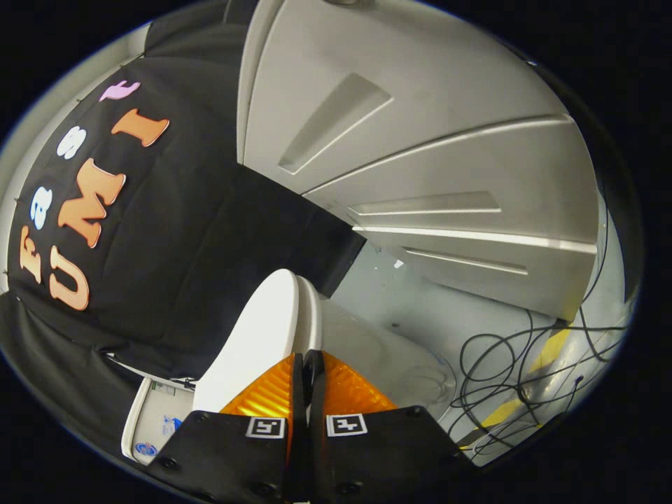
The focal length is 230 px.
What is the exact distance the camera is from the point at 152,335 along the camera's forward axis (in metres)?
0.703

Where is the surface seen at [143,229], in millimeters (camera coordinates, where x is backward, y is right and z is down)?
(-618, -694, -107)

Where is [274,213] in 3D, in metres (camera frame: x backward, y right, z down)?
(-0.866, -0.240, -0.174)

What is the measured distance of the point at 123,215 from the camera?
0.561 m

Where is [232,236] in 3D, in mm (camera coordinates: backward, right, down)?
(-807, -389, -69)

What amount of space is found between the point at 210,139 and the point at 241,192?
0.276 meters

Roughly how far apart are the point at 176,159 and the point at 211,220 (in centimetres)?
31.2

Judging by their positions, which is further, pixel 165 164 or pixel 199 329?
pixel 199 329

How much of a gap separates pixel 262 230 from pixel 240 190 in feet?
0.663

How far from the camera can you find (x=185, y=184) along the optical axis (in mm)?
666

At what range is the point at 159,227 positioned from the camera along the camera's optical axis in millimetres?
653

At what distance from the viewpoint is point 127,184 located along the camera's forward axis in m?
0.542

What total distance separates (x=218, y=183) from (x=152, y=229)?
1.035ft

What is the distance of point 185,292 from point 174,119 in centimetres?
80.1

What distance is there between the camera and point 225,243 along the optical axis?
2.616 feet

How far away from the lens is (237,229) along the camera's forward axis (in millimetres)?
809

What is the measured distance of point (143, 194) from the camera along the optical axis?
59.0cm

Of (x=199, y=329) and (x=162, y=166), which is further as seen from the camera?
(x=199, y=329)

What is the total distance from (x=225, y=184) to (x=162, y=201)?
0.818 feet

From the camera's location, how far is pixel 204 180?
699mm

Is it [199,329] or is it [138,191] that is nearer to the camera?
[138,191]
